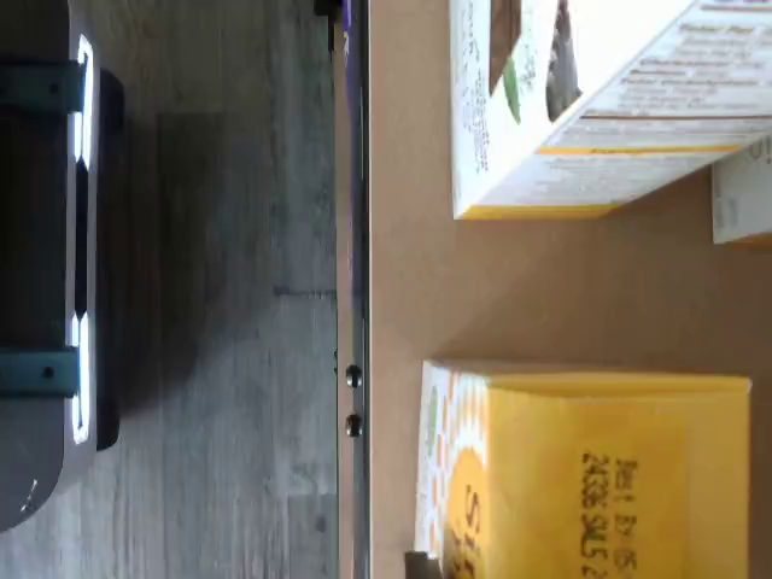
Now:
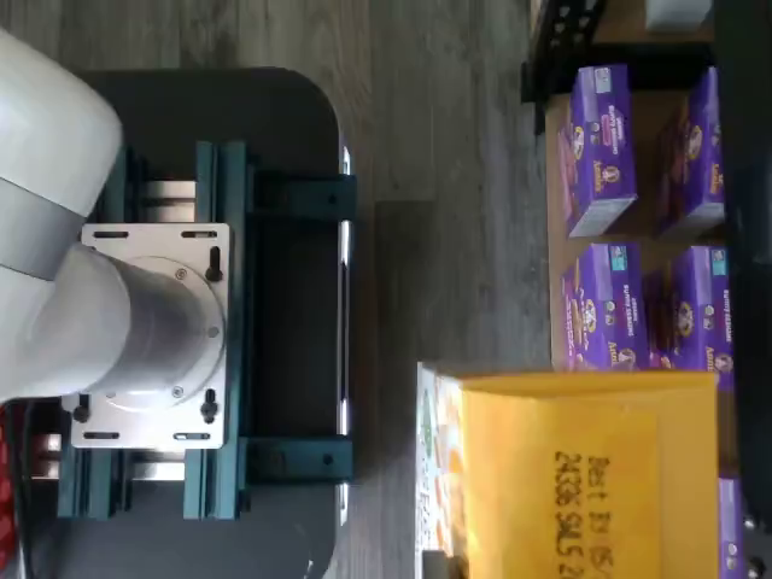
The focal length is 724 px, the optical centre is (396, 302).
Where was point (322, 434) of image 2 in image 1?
[45, 346]
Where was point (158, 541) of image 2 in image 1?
out of view
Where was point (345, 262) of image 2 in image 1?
[84, 162]
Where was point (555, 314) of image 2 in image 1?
[341, 234]
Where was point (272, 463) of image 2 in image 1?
out of view
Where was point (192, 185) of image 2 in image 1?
out of view
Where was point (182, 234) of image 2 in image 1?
out of view
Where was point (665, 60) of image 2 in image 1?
out of view
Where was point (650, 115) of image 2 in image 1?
hidden
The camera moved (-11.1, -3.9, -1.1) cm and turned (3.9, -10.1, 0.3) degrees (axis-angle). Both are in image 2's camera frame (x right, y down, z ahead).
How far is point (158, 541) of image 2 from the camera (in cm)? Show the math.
In image 1: out of view, so can't triangulate
Depth ≈ 65.9 cm
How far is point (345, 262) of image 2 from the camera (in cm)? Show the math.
In image 1: (84, 162)
Lens distortion: small
With the camera's turn undone = (84, 162) rotated by (-3.9, 10.1, -0.3) degrees = (228, 220)
Disparity in x = 228 − 345 = -117 px
Pixels from centre = 228 − 396 = -168 px
Depth = (focal length × move right − pixels from centre × move ahead) ÷ disparity = (724 × (-11.1) − (-168) × (-1.1)) ÷ (-117) = (-8036.4 − 184.8) ÷ (-117) = -8221.2 ÷ (-117) = 70.3 cm
